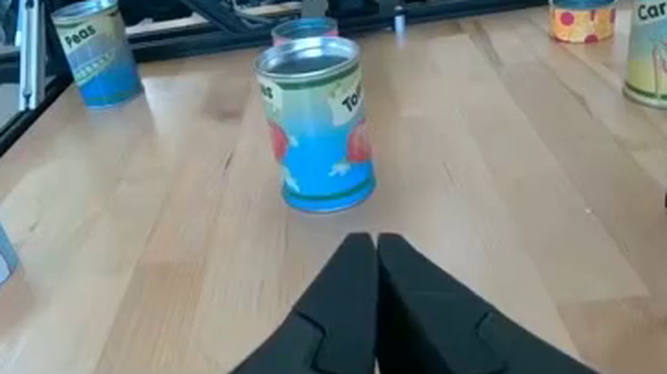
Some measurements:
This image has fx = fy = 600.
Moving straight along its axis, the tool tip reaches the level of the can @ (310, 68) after 0.267 meters.
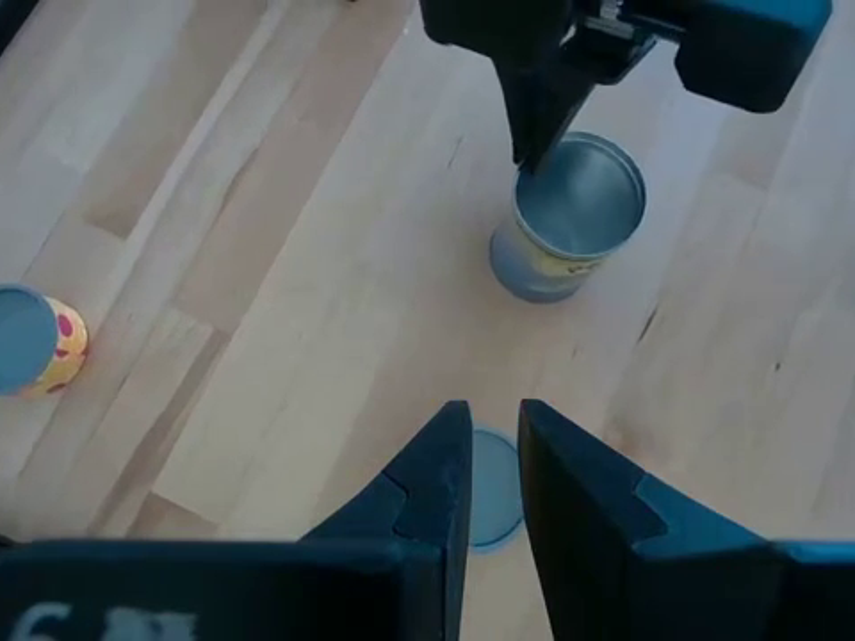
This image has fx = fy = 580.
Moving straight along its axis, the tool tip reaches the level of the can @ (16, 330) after 0.215 meters.
